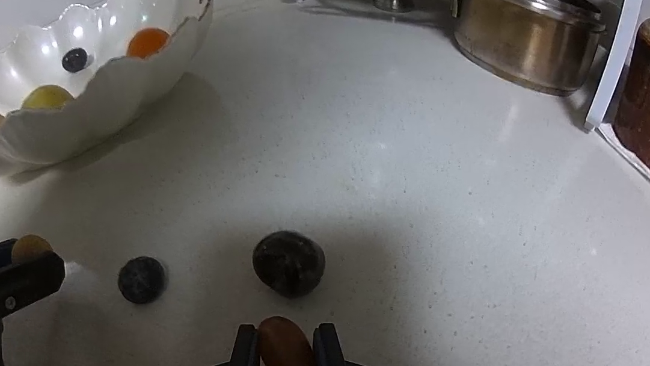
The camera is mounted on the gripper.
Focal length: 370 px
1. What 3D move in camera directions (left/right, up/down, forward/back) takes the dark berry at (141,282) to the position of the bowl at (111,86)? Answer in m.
left 0.037 meters / up 0.106 meters / forward 0.031 meters
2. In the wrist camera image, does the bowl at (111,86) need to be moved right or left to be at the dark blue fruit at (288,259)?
right
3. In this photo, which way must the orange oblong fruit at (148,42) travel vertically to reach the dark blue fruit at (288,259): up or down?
down
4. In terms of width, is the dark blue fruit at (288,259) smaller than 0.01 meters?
no
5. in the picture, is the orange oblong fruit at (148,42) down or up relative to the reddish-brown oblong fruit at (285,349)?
up
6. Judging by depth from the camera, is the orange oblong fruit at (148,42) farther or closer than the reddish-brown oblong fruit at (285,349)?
farther
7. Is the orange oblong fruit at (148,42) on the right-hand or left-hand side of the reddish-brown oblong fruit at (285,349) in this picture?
left
